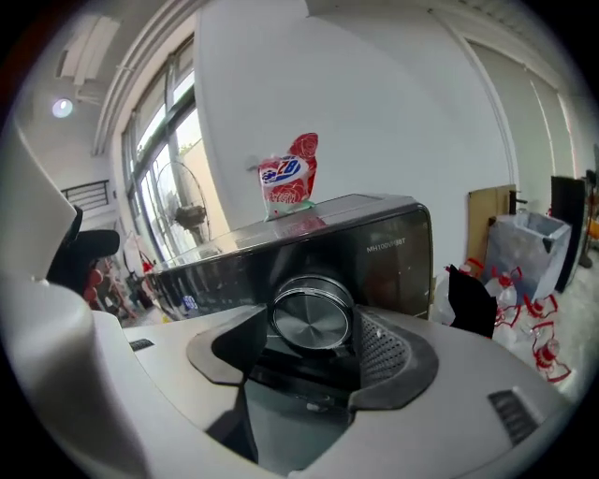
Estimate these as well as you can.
Give me the depth of the spot at <329, 311>.
(A) 1.5 in (B) 2.4 in (C) 3.6 in
C
How far back from the lens is the spot at <266, 206>?
(A) 11.1 in (B) 16.7 in
B
If I'm looking through this camera, how far away is the spot at <182, 157>?
(A) 103.7 in (B) 26.7 in (C) 52.6 in (D) 13.5 in
C
How far do you reckon the spot at <274, 181> is from the spot at <426, 153>?
(A) 34.5 in (B) 71.0 in (C) 16.8 in (D) 8.2 in
A
which of the spot at <274, 181> and the spot at <410, 195> does the camera see from farther away
(A) the spot at <410, 195> (B) the spot at <274, 181>
A
Under 9 in from the camera, the spot at <342, 222>?
(A) Yes (B) No
A
Need depth of the spot at <426, 153> from the camera.
(A) 12.1 in (B) 23.4 in
B
